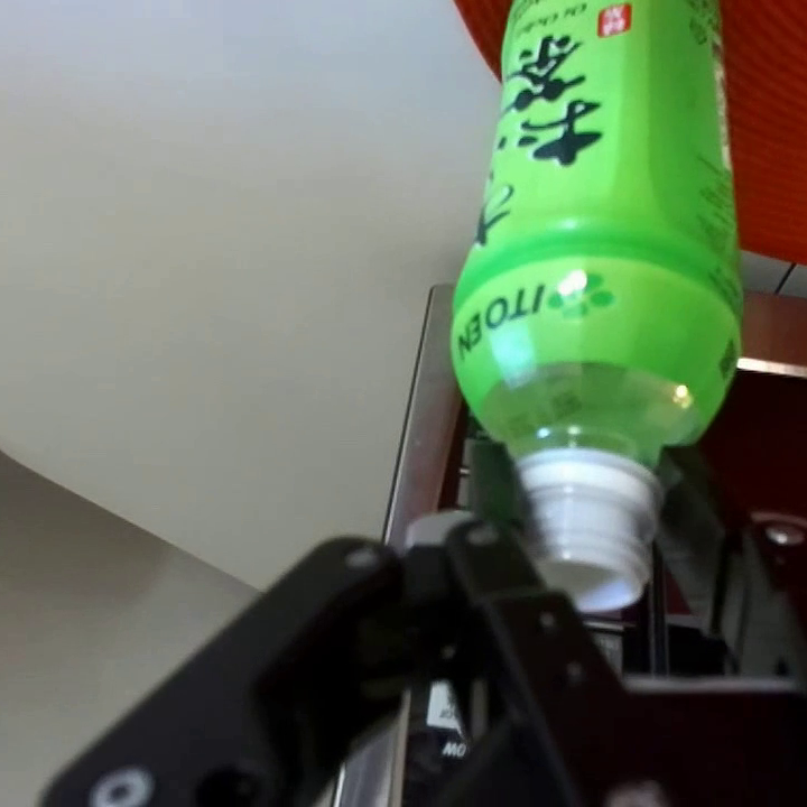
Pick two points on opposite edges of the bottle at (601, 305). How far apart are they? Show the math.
Real size ≈ 6.2 cm
Endpoints: (454, 305), (741, 305)
Apparent size = 741 - 454 = 287 px
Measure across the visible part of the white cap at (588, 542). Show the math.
Real size ≈ 3.1 cm
Endpoints: (588, 450), (588, 611)
Apparent size = 611 - 450 = 161 px
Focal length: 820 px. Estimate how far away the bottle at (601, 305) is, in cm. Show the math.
Depth = focal length * real size / apparent size = 820 * 6.2 / 287 = 17.7 cm
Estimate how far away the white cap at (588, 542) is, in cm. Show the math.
Depth = focal length * real size / apparent size = 820 * 3.1 / 161 = 15.8 cm
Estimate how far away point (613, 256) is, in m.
0.167
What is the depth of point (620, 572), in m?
0.150
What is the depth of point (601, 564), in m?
0.149
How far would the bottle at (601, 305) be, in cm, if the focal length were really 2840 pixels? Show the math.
Depth = focal length * real size / apparent size = 2840 * 6.2 / 287 = 61.4 cm
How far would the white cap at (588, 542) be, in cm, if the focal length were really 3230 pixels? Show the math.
Depth = focal length * real size / apparent size = 3230 * 3.1 / 161 = 62.2 cm
